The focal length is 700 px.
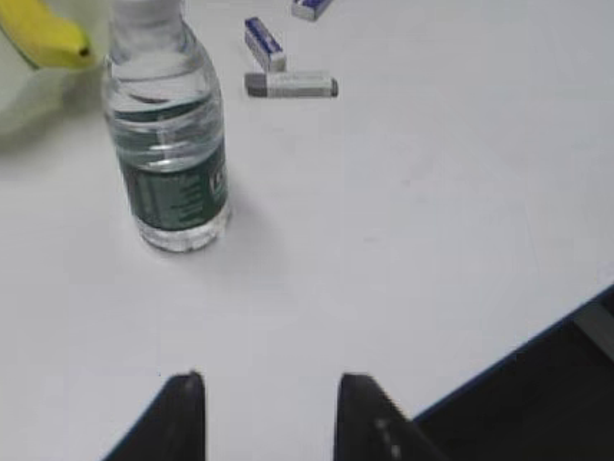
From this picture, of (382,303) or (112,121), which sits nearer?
(112,121)

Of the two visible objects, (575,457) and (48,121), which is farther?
(575,457)

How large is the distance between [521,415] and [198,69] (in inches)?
37.43

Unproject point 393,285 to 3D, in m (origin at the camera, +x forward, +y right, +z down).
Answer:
(0.403, 0.049, 0.031)

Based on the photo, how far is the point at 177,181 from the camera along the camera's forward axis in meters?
0.352

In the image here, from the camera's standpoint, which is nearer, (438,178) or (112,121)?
(112,121)

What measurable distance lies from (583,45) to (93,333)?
0.393 meters

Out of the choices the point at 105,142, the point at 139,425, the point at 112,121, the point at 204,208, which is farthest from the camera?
the point at 105,142

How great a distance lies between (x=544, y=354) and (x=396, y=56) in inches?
31.41

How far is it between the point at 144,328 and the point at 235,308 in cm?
5.2

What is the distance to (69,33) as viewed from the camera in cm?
42.3

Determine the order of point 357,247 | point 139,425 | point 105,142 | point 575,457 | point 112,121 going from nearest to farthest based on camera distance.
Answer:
point 139,425
point 112,121
point 357,247
point 105,142
point 575,457

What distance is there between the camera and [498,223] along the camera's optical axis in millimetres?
431

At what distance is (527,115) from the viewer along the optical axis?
483mm

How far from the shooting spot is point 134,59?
303 millimetres

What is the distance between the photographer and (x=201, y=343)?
1.236 ft

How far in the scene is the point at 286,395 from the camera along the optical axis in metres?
0.362

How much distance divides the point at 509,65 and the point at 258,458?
1.073 ft

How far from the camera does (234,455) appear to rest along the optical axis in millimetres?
343

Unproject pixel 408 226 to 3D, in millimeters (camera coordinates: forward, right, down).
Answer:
(427, 60, -3)

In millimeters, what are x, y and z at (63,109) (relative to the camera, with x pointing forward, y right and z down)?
(474, -167, -83)

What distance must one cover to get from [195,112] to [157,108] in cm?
1.9

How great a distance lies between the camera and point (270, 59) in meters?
0.489
